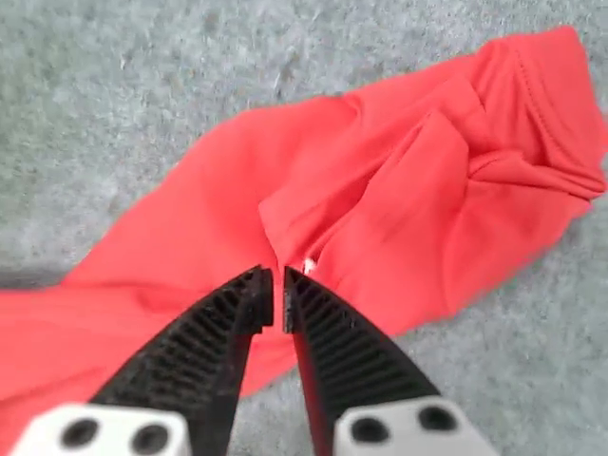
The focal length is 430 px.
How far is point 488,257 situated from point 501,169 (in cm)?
4.2

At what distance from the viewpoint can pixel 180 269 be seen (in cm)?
21.1

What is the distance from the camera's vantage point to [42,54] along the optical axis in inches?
7.84

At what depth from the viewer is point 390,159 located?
0.200 m

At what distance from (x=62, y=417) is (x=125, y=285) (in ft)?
0.473

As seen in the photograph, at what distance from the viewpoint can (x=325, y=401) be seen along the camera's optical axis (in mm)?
82

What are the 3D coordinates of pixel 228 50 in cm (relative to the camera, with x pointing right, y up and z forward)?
(-3.3, 8.0, 20.3)

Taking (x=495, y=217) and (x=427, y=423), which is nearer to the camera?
(x=427, y=423)

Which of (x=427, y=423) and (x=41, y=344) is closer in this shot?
(x=427, y=423)

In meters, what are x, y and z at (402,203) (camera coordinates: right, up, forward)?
(0.048, 0.008, 0.199)

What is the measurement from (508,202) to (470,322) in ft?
0.214

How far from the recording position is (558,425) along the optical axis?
0.235m

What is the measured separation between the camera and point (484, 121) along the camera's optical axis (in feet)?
0.667

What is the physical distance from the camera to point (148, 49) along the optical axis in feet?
0.659

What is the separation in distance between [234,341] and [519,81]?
0.588ft

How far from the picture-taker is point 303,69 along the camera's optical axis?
8.09 inches

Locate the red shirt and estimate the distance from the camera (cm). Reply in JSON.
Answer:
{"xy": [418, 190], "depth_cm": 19.8}
